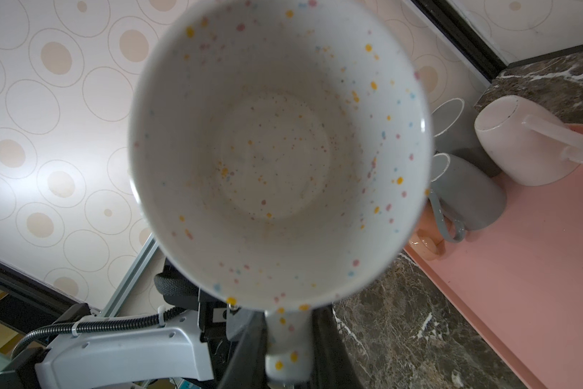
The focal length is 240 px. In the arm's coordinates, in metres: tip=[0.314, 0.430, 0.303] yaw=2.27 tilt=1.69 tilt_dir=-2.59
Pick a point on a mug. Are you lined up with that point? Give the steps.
Mug: at (529, 143)
Going straight down, the gripper lands: below the picture
Gap right in the picture: about 0.208 m
Gap up in the picture: about 0.213 m
Picture right, in the arm's axes = (cos(yaw), sin(yaw)) = (cos(2.27), sin(2.27)) = (-0.644, 0.765)
Picture up, in the arm's axes = (-sin(yaw), cos(yaw)) = (-0.765, -0.644)
Move = gap right * picture right + gap up * picture up = 0.208 * (-0.644, 0.765) + 0.213 * (-0.765, -0.644) = (-0.297, 0.022) m
Goal = tip + move = (0.314, 0.430) + (-0.297, 0.022) = (0.017, 0.452) m
Length of the move = sqrt((-0.297)^2 + 0.022^2) = 0.298 m
Lined up (within 0.02 m)? 0.298 >= 0.02, so no
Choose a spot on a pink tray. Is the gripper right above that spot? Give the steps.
Pink tray: at (536, 277)
Going straight down, the gripper lands: below the picture
Gap right in the picture: about 0.095 m
Gap up in the picture: about 0.154 m
Picture right, in the arm's axes = (cos(yaw), sin(yaw)) = (cos(2.27), sin(2.27)) = (-0.644, 0.765)
Picture up, in the arm's axes = (-sin(yaw), cos(yaw)) = (-0.765, -0.644)
Move = gap right * picture right + gap up * picture up = 0.095 * (-0.644, 0.765) + 0.154 * (-0.765, -0.644) = (-0.179, -0.027) m
Goal = tip + move = (0.314, 0.430) + (-0.179, -0.027) = (0.135, 0.403) m
Length of the move = sqrt((-0.179)^2 + (-0.027)^2) = 0.181 m
Lined up (within 0.02 m)? 0.181 >= 0.02, so no
